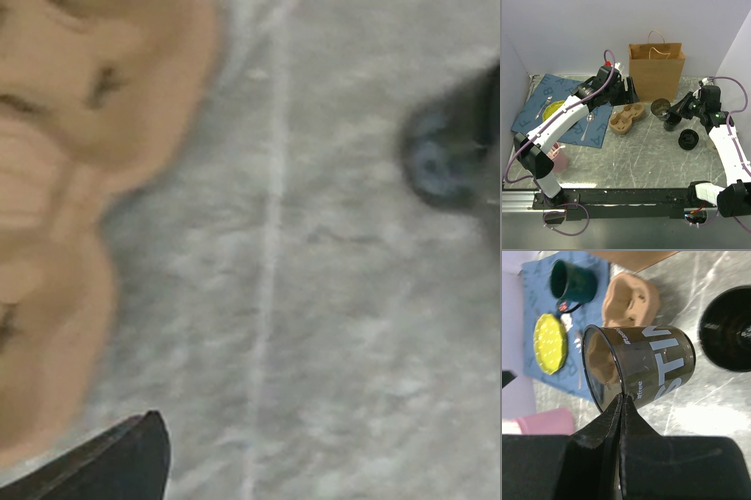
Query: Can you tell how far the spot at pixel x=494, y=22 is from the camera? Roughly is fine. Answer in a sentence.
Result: The camera is 48 centimeters from the spot at pixel x=494, y=22.
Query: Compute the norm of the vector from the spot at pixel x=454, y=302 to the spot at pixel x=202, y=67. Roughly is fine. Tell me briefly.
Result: Just about 21 centimeters.
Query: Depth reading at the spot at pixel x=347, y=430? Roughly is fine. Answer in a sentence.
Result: I'd say 44 centimeters.
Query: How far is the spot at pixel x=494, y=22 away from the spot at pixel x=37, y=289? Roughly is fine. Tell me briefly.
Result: Around 30 centimeters.
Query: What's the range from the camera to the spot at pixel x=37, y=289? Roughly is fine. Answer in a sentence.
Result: It's roughly 36 centimeters from the lens.
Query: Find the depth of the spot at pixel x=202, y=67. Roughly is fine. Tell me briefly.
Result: Depth: 35 centimeters.
